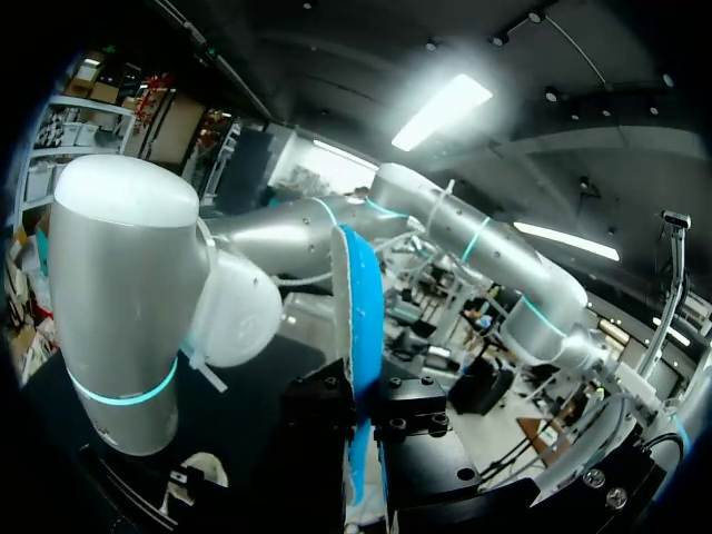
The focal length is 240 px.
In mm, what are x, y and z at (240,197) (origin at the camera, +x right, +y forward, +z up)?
(-907, 1526, 566)

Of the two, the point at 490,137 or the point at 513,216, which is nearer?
the point at 490,137

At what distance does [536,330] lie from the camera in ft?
1.064

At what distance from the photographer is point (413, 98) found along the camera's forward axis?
90.94 inches

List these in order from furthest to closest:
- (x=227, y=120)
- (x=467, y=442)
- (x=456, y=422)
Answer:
(x=227, y=120) > (x=456, y=422) > (x=467, y=442)

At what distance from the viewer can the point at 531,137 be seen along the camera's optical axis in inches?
64.86

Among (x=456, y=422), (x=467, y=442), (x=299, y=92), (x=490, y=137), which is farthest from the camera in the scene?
(x=299, y=92)

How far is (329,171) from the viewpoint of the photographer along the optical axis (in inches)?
174.23

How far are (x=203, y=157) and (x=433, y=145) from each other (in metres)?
3.786

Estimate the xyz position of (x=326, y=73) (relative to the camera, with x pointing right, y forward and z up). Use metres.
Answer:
(-0.517, 2.456, 2.875)

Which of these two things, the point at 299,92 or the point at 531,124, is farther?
the point at 299,92

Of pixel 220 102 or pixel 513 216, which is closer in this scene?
pixel 220 102

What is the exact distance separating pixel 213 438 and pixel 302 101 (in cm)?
502.7

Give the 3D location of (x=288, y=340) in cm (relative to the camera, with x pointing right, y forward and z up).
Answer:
(-25.2, 75.7, -23.2)

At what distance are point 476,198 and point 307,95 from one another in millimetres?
4022

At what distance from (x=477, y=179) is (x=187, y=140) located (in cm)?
533.2

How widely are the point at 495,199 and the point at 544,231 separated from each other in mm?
1204

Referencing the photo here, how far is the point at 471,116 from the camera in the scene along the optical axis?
2061 mm

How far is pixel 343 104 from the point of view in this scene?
10.598 feet

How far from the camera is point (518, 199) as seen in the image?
3.389m

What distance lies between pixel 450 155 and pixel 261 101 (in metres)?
3.491

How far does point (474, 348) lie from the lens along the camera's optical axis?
7.499ft

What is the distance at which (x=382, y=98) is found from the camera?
2.623m
